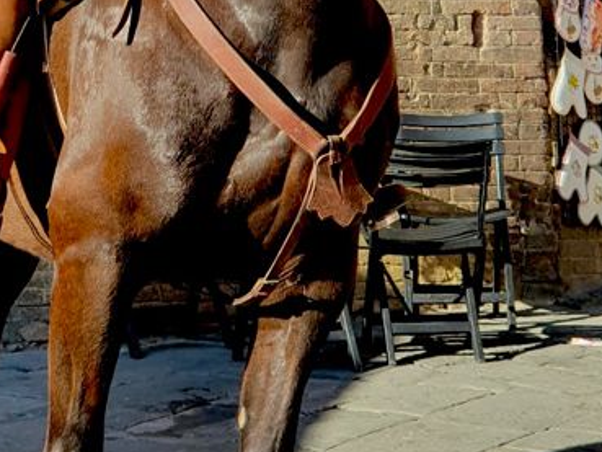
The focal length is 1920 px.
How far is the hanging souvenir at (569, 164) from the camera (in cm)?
1060.9
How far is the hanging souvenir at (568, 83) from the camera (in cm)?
1062.5
